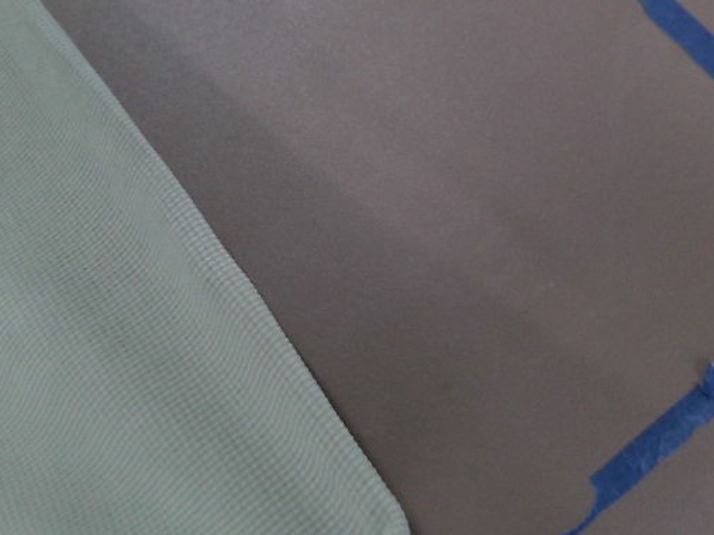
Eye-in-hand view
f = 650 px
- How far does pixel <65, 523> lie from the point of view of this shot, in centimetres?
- Around 21.4 cm
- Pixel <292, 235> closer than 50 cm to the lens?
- Yes
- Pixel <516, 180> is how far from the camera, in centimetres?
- Around 21.5 cm
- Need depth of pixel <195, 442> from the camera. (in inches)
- Around 8.2 in
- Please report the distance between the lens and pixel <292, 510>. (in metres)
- Around 0.196 m
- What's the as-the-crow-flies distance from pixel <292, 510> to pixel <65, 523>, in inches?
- Around 3.1 in
